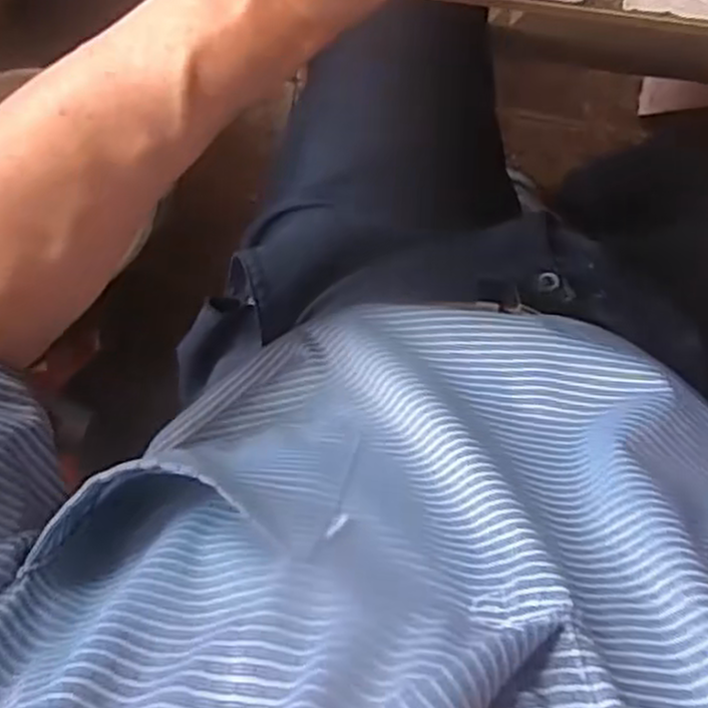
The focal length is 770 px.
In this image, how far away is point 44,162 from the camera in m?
0.28

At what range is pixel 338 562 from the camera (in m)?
0.25

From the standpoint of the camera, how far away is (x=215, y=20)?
273 mm

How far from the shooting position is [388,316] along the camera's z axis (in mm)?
388

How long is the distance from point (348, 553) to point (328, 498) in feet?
0.11

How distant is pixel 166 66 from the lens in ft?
0.91

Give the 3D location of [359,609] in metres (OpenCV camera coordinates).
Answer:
(0.001, 0.067, 0.230)

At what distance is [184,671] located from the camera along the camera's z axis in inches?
8.65

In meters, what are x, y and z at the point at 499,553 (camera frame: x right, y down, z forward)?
(0.045, 0.058, 0.259)

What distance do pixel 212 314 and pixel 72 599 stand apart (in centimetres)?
25.4

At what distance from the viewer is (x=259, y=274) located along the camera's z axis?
1.540 feet

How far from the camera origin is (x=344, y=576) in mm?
241

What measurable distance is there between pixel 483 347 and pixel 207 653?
0.19m

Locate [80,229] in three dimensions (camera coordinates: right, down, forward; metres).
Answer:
(-0.108, -0.051, 0.293)

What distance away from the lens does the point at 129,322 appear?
1.06 metres

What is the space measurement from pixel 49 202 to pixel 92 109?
39 millimetres
